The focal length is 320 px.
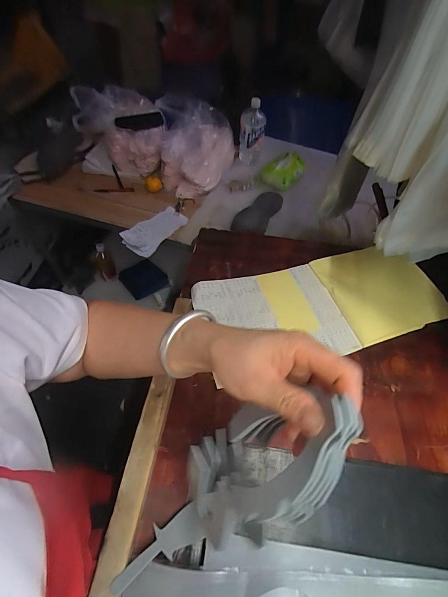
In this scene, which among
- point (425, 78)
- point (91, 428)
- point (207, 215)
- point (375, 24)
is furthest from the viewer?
point (91, 428)

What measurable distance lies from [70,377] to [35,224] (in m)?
1.16

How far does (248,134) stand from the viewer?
1.06 meters

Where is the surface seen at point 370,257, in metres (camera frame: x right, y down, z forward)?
(0.302, -0.086, 0.653)

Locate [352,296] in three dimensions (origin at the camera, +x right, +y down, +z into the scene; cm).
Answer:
(24.5, -0.4, 60.2)

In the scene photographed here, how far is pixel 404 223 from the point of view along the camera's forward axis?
0.41 metres

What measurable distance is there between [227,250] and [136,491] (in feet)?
1.50

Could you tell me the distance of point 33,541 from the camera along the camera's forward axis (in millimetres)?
208

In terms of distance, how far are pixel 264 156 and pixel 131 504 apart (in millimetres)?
1166

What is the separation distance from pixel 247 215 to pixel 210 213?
11.7 cm

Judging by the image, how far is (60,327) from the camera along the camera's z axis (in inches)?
11.64

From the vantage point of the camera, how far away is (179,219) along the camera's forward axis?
0.99m

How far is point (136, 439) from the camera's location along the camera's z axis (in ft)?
1.38

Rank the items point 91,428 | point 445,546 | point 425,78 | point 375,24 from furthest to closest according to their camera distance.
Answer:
point 91,428, point 375,24, point 445,546, point 425,78

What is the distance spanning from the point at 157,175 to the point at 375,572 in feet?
3.61

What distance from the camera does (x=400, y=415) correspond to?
0.48m

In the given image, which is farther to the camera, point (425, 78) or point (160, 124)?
point (160, 124)

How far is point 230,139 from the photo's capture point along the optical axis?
1.08 meters

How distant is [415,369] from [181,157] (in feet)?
2.82

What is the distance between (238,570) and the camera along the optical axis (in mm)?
331

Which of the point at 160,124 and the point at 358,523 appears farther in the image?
the point at 160,124

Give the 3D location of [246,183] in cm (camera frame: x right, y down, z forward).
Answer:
(7.8, -39.6, 108.8)
